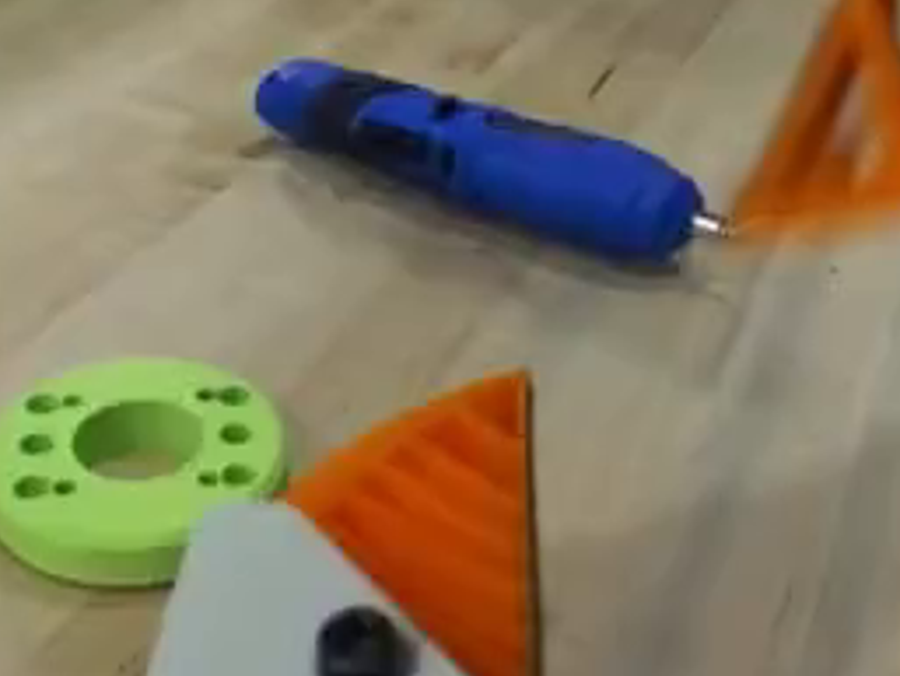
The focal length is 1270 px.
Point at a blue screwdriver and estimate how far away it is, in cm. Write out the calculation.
Location: (474, 166)
Edges: (256, 87), (717, 232)
Span in the image = sqrt((717 - 256)^2 + (232 - 87)^2) = 483 px
True span: about 21.6 cm
Distance from the camera = focal length * true span / span in the image = 1270 * 21.6 / 483 = 56.8 cm
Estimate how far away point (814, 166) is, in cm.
10.9
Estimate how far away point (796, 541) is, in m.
0.411
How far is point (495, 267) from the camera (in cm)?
52.6
